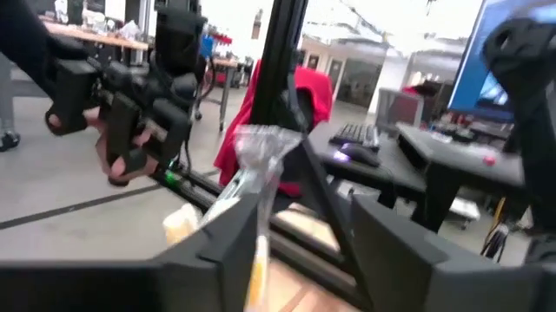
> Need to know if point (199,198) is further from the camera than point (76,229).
nope
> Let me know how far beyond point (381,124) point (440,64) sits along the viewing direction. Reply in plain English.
Taking point (381,124) as the reference, point (440,64) is farther away by 2.02 meters.
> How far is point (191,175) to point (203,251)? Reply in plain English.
Going straight from point (191,175) to point (203,251) covers 0.54 meters.
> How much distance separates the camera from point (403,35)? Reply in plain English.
Point (403,35) sits 4.53 meters from the camera.
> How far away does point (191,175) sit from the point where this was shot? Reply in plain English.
As far as I can tell, point (191,175) is 0.57 meters from the camera.
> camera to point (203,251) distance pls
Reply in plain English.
The distance between the lens and point (203,251) is 0.06 meters.
